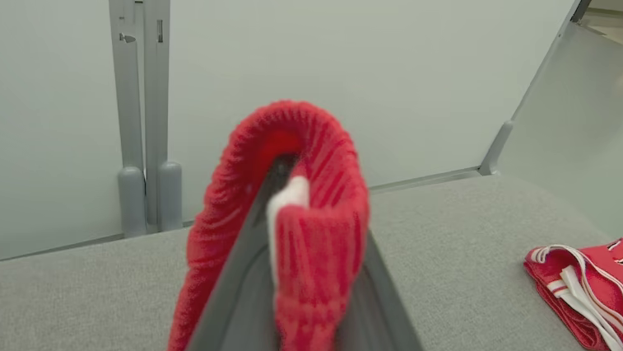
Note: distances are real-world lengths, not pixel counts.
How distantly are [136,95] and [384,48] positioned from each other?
472 millimetres

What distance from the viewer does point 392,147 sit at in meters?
0.99

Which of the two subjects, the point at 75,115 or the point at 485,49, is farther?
the point at 485,49

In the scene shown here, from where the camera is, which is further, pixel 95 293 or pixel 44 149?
pixel 44 149

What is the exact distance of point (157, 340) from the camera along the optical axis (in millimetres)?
338

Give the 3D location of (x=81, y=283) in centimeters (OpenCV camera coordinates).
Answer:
(-21.5, 10.1, 37.1)

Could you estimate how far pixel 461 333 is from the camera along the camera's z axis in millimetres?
407

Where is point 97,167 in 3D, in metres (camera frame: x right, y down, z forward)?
(-0.363, -0.013, 0.664)

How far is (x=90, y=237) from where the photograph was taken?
0.74m

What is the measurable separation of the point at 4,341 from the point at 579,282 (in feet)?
1.81

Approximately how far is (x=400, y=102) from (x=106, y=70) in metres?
0.60

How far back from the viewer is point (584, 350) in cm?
42.7

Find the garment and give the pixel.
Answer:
[310,232]

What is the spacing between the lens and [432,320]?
1.350 ft

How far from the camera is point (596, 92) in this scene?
2.80m

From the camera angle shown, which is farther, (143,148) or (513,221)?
(143,148)

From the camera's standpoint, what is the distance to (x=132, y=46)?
0.57 meters

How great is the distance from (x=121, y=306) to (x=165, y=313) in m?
0.04
